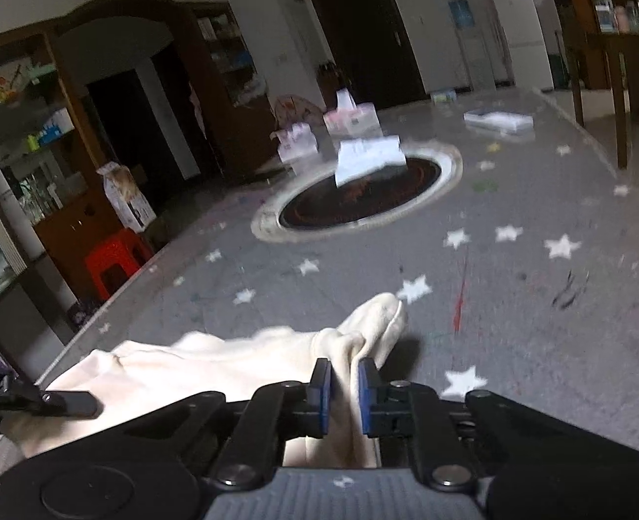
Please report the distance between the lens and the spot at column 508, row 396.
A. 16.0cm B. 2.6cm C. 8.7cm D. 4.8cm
A
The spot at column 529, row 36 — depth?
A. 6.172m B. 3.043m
B
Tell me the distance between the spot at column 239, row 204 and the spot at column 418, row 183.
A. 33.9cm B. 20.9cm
A
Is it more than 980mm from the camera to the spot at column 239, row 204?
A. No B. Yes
A
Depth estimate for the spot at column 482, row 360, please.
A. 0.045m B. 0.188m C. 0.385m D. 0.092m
B
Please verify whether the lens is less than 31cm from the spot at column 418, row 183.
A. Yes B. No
B
